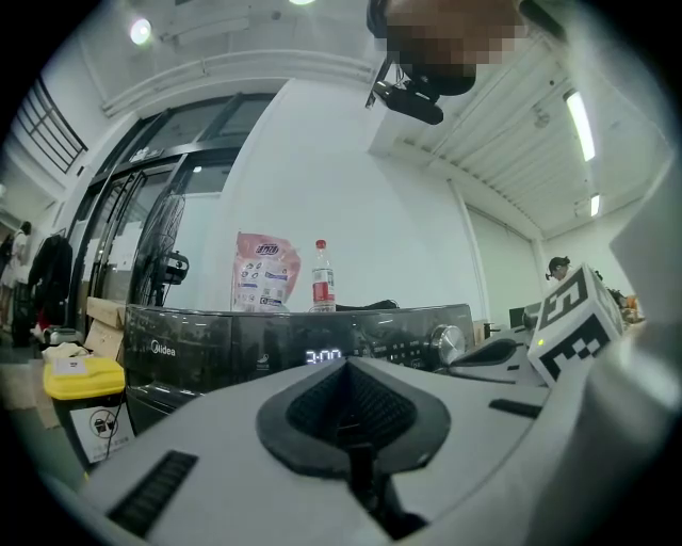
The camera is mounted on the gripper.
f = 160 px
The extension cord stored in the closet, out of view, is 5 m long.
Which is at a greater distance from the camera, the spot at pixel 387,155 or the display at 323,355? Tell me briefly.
The spot at pixel 387,155 is more distant.
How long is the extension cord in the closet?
The extension cord is 5 m long.
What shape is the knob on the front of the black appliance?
Round
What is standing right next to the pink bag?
A clear plastic bottle stands next to the pink bag.
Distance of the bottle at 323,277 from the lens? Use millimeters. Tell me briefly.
About 447 mm.
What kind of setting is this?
It is an indoor room with white walls and ceiling lights.
